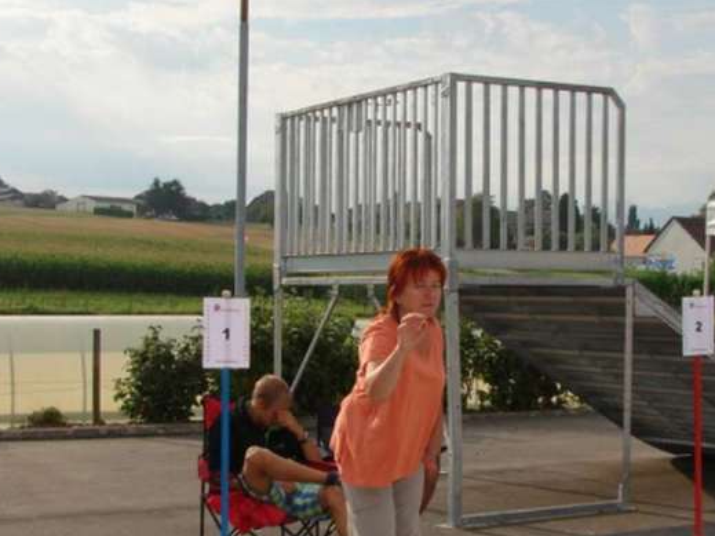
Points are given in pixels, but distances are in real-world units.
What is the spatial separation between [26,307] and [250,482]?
35975 mm

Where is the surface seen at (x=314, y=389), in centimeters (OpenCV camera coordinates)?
(-50, 142, 1754)

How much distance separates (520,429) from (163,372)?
13.7ft

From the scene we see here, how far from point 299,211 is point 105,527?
3.15m

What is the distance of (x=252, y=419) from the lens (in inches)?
342

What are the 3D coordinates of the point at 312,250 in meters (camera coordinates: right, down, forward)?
(-0.35, -0.14, 11.69)

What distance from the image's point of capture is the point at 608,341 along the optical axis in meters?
11.5

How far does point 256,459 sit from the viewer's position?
27.3 ft

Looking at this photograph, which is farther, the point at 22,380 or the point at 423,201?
the point at 22,380

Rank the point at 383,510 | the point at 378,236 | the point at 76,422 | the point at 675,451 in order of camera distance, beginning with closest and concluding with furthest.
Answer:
the point at 383,510 → the point at 378,236 → the point at 675,451 → the point at 76,422

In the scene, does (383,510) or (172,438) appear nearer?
(383,510)

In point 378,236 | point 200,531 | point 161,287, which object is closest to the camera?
point 200,531

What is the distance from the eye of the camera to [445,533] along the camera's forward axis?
9.83 m

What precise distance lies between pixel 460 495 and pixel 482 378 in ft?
30.2

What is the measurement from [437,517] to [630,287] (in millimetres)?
2132

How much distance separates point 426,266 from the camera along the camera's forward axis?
21.1 ft

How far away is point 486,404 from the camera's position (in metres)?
19.3

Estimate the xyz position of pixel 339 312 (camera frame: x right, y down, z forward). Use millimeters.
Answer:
(-233, 575, 19478)

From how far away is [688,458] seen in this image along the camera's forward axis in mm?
13834

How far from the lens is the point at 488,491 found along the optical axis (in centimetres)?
1213

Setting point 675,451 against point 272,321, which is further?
point 272,321

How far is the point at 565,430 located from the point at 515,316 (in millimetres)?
5735

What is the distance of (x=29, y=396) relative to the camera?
1698 cm
